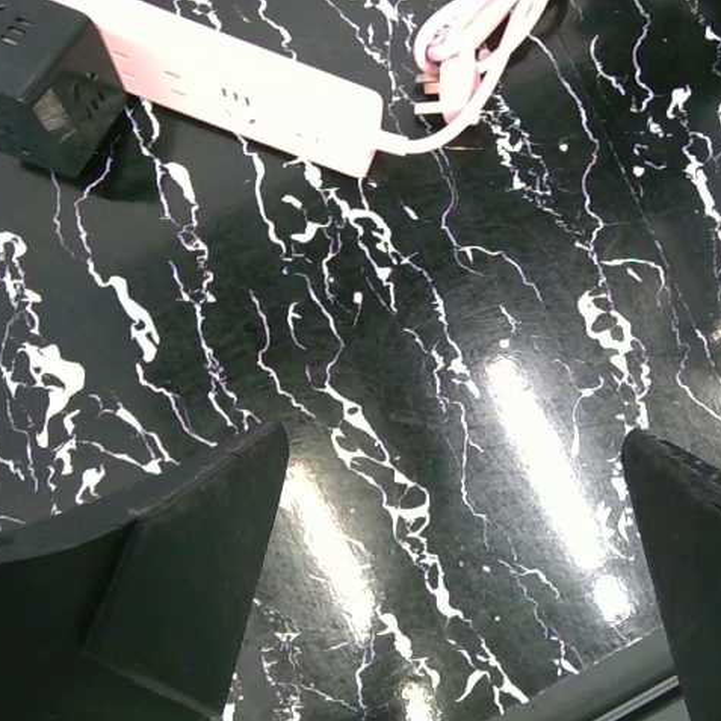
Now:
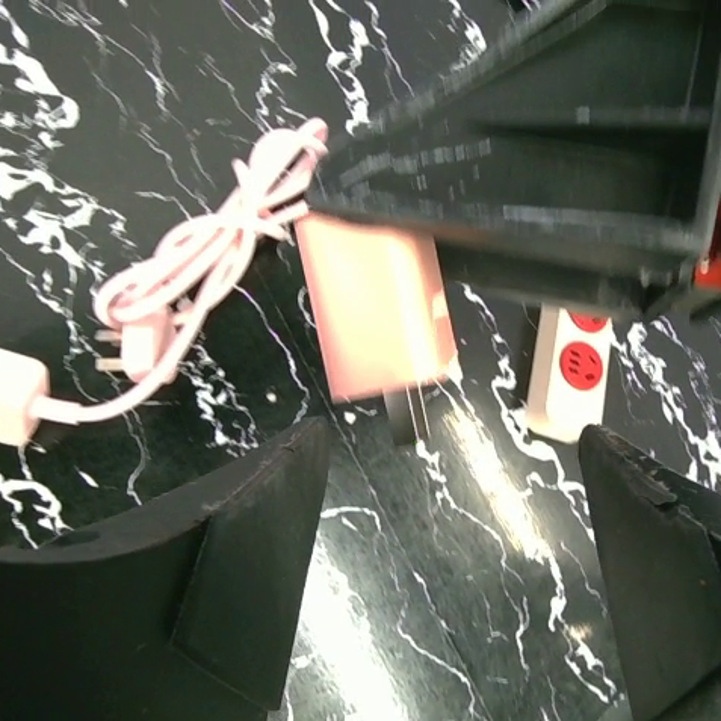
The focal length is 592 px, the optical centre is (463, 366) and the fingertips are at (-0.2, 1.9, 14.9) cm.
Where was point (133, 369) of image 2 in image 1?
[448, 108]
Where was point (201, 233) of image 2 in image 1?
out of view
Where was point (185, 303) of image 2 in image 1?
[484, 52]
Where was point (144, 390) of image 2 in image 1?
[456, 128]
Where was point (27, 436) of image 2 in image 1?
[366, 167]
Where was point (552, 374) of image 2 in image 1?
out of view
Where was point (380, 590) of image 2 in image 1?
[661, 340]
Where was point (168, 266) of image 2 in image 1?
[478, 2]
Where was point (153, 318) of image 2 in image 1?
[467, 54]
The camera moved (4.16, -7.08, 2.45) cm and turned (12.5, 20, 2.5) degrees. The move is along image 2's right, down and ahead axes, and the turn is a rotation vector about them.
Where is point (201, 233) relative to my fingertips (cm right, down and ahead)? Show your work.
In image 1: out of view, so can't triangulate
Estimated depth ≈ 32.0 cm
Right of the camera ≈ -14.3 cm
Down from the camera ≈ -7.3 cm
Offset = (right, down, depth) − fingertips = (-14.3, -7.3, 32.0) − (-0.2, 1.9, 14.9) = (-14.1, -9.2, 17.1) cm
Is that point where the fingertips would close? no
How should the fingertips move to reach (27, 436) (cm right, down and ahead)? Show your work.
In image 1: (366, 167)
Lens distortion: small
Without the rotation = (366, 167) rotated by (-12.5, -20, -2.5) degrees = (135, 297)
Shift in y = 297 − 436 = -139 px
Pixels from centre = 297 − 366 = -69 px
Depth = (focal length × move down − pixels from centre × move ahead) ÷ shift = (592 × (-7.08) − (-69) × 2.45) ÷ (-139) = (-4191.36 − (-169.05)) ÷ (-139) = -4022.31 ÷ (-139) = 28.9 cm
Right of the camera ≈ -21.6 cm
Down from the camera ≈ 3.4 cm
Offset = (right, down, depth) − fingertips = (-21.6, 3.4, 28.9) − (-0.2, 1.9, 14.9) = (-21.4, 1.5, 14.0) cm
Is that point where the fingertips would close? no
